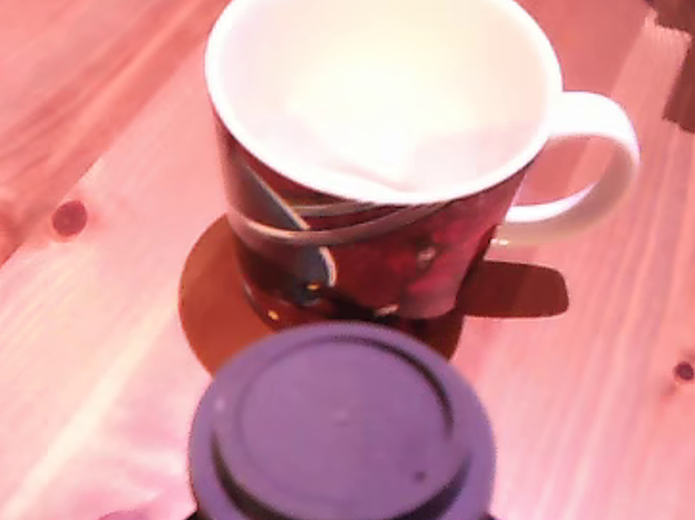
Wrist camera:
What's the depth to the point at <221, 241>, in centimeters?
Looks like 26.6 cm.

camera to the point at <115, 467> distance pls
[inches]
Its depth is about 8.6 in.

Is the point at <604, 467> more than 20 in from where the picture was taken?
no

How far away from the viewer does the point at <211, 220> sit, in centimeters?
Looks like 27.1 cm.

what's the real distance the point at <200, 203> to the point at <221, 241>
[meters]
~0.017 m

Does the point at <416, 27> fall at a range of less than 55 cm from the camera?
yes

